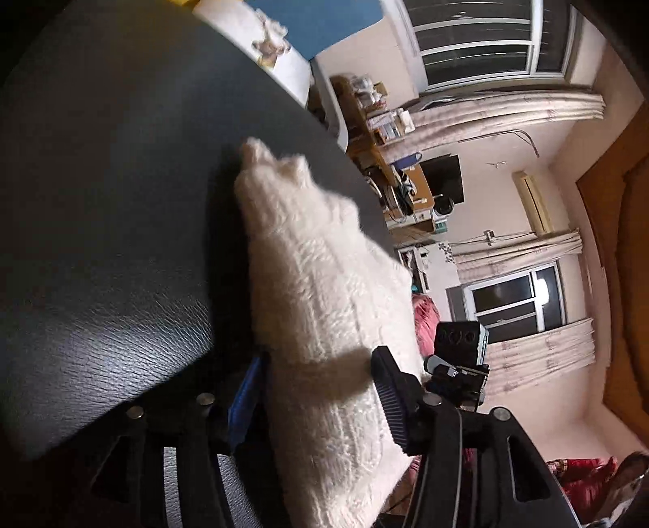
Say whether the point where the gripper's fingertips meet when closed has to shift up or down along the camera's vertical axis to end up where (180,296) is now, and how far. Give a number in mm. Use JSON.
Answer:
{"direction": "up", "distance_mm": 29}

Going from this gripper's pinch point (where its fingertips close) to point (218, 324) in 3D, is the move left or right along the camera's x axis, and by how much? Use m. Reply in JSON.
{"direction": "left", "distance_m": 0.052}

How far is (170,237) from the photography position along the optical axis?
10.6cm

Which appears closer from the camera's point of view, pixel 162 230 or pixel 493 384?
pixel 162 230

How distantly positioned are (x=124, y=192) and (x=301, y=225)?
94 mm

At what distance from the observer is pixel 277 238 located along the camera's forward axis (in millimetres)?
122

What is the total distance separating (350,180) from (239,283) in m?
0.38

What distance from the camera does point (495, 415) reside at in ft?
0.20

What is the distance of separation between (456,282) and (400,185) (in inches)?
62.21

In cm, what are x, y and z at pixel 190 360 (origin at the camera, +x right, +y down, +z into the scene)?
(-6.0, 3.6, 10.1)

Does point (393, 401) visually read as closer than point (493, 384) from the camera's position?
Yes

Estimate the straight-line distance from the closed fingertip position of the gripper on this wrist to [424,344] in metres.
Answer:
0.98

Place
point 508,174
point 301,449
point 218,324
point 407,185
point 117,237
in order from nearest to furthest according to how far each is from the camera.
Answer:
1. point 117,237
2. point 301,449
3. point 218,324
4. point 407,185
5. point 508,174

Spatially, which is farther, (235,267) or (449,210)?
(449,210)

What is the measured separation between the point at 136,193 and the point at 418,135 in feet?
5.55

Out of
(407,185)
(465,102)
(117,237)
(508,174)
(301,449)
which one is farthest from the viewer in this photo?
(508,174)

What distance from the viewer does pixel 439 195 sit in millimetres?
2267

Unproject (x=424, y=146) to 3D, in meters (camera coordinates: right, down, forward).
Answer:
(0.704, -0.917, 1.371)

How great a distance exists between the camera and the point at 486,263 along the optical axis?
7.999 ft

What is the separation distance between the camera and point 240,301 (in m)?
0.14

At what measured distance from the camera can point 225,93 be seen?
0.530ft

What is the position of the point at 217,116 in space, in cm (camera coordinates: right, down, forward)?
(-7.8, -12.9, 15.0)

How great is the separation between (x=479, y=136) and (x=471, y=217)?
1.37 m

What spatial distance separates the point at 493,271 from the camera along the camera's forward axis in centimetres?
239.7

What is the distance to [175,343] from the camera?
0.10 m

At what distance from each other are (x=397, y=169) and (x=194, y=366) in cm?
188.7

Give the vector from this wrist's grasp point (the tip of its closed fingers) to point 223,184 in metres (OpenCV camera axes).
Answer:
(-0.062, -0.101, 0.016)
